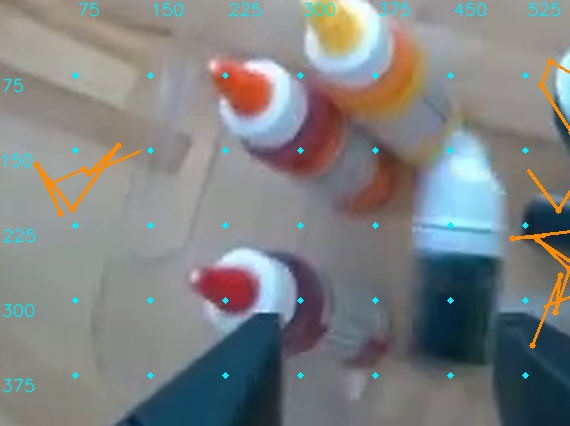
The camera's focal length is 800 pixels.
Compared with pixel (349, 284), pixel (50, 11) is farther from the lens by 132mm.
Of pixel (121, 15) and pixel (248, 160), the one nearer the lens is pixel (248, 160).
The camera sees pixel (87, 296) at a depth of 413mm.
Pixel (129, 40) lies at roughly 445mm from the camera.
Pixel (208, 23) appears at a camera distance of 422mm.
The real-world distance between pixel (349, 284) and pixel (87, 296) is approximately 144mm.
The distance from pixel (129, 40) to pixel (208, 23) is 51mm.
